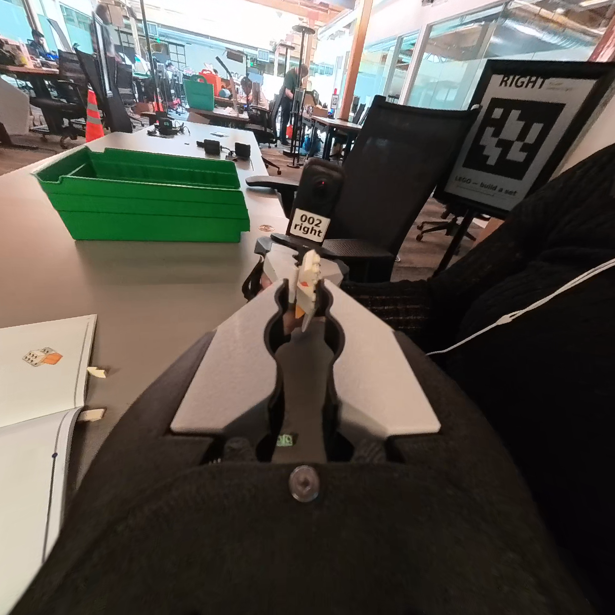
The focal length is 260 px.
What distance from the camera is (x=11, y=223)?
435 millimetres

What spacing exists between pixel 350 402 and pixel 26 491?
0.774 ft

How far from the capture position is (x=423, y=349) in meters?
0.375

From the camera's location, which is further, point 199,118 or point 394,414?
point 199,118

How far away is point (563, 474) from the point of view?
0.575 feet

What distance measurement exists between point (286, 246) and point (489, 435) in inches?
8.53

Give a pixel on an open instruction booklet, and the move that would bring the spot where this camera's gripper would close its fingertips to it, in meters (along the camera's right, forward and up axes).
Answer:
[40,366], offset (-0.252, 0.090, -0.070)

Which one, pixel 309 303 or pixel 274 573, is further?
pixel 309 303

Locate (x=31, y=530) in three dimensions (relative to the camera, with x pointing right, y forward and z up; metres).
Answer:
(-0.167, 0.157, -0.136)

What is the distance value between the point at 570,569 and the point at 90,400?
381 millimetres

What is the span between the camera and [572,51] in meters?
3.131

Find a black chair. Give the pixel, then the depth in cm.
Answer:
(382, 186), 82.6 cm

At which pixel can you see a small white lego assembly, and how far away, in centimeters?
(307, 273), 14.4 centimeters

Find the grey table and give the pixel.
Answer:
(133, 282)

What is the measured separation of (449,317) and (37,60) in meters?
5.519

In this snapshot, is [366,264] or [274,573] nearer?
[274,573]

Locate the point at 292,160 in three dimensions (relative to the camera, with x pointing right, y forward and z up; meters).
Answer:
(-0.293, 4.977, 2.833)

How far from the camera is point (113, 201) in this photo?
0.394m

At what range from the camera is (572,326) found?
0.198 m

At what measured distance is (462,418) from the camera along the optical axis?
6.6 cm

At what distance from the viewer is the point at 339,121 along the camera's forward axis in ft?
13.888
